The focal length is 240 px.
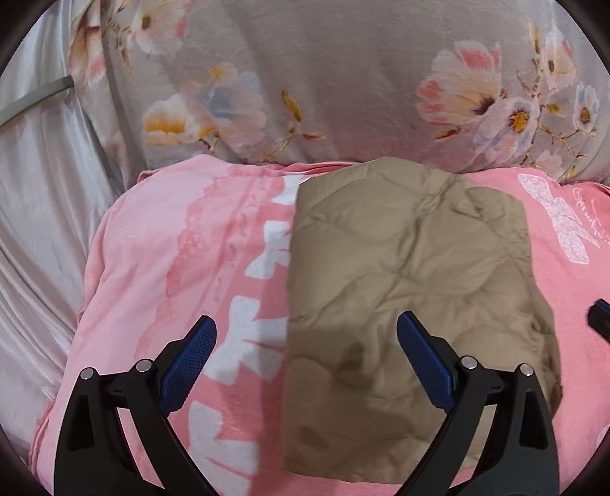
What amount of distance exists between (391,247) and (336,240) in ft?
0.154

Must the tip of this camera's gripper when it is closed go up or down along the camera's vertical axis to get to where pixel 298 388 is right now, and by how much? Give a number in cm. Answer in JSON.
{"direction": "down", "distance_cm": 6.6}

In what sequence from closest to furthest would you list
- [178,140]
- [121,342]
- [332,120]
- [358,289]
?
[358,289] → [121,342] → [332,120] → [178,140]

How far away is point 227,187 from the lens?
420 mm

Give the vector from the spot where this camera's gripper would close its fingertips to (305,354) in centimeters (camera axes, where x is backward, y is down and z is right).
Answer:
(-2.6, 4.2, 0.1)

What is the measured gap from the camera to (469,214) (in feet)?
0.608

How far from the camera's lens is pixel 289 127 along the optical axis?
409 mm

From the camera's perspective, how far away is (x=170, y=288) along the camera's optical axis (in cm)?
32.0

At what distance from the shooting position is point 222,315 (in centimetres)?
28.0

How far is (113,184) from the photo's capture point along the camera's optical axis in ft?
1.304

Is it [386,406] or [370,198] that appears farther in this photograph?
[370,198]

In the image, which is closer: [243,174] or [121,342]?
[121,342]

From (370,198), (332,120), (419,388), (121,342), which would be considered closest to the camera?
(419,388)

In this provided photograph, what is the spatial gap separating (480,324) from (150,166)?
650mm

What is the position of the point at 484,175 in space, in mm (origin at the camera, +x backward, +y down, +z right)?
(-407, -167, 416)

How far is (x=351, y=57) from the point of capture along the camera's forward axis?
265mm

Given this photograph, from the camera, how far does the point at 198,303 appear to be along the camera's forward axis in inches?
11.93

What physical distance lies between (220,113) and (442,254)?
44.2 cm

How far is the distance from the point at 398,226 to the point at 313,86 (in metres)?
0.290

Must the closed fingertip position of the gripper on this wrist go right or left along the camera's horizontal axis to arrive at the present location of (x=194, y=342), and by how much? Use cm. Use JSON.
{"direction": "left", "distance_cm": 4.7}

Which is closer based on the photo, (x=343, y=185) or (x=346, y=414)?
(x=346, y=414)

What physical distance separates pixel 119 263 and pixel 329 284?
378 millimetres

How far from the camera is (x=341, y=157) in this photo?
46.1cm

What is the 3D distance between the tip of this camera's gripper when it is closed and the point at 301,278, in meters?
0.064

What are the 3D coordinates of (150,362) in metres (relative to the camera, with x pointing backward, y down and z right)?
(-0.065, 0.042, -0.057)

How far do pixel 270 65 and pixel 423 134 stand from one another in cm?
29.5

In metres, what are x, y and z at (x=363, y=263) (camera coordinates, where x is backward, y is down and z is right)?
(-0.177, 0.012, 0.045)
